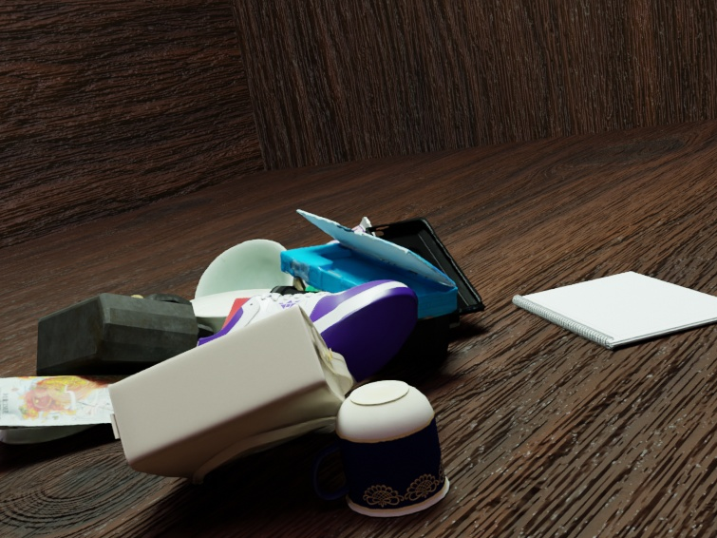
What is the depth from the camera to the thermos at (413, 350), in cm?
103.9
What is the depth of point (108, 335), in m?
1.067
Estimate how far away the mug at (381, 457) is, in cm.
70.9
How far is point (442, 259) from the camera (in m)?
1.104
